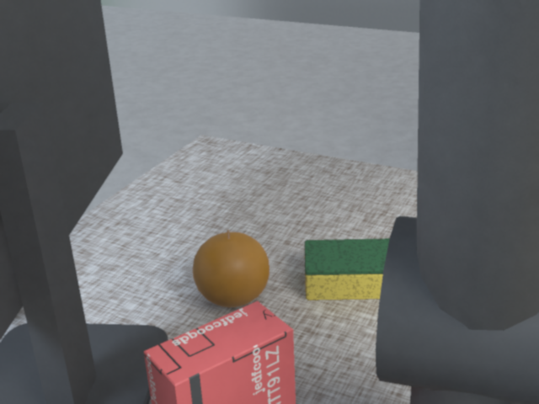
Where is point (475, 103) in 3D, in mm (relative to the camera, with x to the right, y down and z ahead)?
(86, -41, 310)

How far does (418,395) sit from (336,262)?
1.044 feet

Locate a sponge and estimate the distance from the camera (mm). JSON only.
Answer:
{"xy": [344, 268], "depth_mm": 782}

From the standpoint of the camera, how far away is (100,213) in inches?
39.29

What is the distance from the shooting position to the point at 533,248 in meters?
0.365

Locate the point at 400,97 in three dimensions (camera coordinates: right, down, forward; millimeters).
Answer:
(661, -529, 3734)

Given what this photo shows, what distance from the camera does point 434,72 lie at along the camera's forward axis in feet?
1.052

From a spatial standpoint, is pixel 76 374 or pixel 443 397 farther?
pixel 76 374

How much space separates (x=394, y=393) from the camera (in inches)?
26.30

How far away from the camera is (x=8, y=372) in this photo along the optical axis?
0.700 metres

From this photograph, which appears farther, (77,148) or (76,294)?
(77,148)

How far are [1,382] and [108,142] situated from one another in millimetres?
269

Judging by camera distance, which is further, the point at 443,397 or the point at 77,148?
the point at 77,148

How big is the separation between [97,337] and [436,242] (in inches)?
17.87

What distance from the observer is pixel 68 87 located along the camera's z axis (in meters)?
0.685

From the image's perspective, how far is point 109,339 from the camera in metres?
0.738

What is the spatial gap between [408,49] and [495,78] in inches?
170.47

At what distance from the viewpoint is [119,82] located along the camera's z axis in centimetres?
413.5
